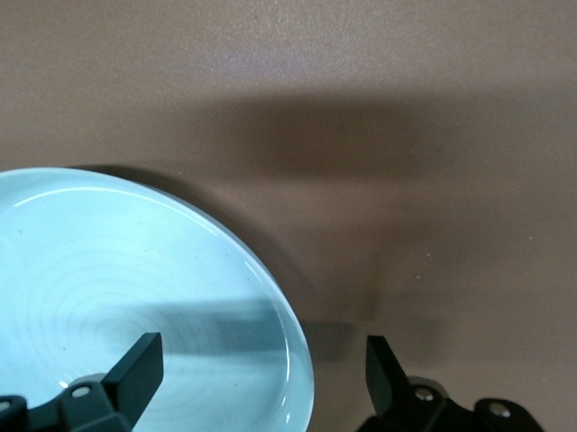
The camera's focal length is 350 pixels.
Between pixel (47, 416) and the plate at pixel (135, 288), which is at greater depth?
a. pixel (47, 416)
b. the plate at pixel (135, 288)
b
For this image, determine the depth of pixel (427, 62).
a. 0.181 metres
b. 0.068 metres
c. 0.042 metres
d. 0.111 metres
d
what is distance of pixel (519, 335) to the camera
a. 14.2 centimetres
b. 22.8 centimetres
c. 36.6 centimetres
a
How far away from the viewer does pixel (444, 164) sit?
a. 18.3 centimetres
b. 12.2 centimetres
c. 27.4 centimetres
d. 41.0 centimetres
b
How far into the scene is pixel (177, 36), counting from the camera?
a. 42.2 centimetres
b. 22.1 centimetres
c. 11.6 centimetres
c
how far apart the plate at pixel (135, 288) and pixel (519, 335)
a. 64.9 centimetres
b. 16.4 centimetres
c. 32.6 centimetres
b
